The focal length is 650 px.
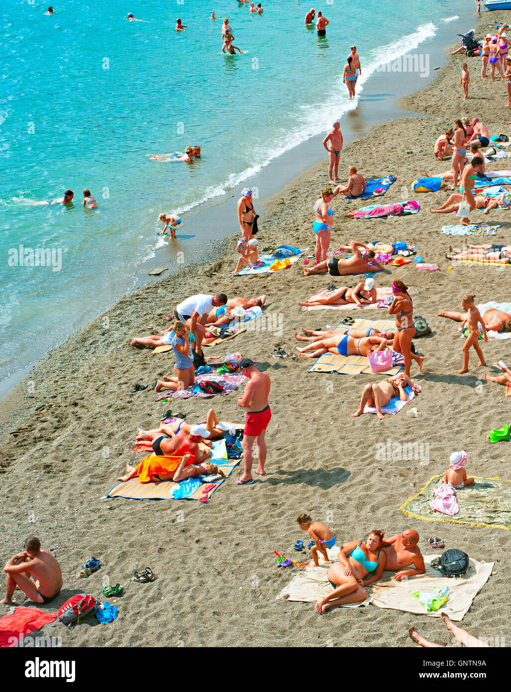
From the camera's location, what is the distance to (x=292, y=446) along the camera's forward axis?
809cm

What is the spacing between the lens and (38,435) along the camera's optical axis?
383 inches

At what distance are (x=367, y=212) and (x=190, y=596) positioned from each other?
10619 millimetres

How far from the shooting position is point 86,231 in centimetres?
1734

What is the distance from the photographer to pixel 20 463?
9016 mm

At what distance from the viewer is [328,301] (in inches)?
449

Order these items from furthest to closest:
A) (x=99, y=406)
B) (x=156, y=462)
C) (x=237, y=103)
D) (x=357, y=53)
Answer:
(x=357, y=53) > (x=237, y=103) > (x=99, y=406) > (x=156, y=462)

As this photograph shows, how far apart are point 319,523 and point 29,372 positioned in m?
7.52

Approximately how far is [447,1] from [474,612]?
46247 mm

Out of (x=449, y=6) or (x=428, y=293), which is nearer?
(x=428, y=293)

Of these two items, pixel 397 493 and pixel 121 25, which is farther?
pixel 121 25

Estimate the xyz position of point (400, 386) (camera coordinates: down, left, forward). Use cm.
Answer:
(52, -190, 855)

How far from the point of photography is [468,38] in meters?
27.0

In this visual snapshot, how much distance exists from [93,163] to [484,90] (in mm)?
13283

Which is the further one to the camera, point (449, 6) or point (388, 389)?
point (449, 6)

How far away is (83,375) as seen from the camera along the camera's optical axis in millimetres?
11250

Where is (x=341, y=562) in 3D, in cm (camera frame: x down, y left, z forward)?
(190, -75, 574)

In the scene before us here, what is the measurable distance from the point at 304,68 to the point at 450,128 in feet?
45.1

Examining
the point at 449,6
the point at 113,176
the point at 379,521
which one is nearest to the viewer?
the point at 379,521

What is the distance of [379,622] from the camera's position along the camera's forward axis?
5223 mm

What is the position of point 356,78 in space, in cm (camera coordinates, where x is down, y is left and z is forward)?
(-1016, -382, 2486)

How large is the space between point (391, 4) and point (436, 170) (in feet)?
109

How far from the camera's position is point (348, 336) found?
9781 millimetres
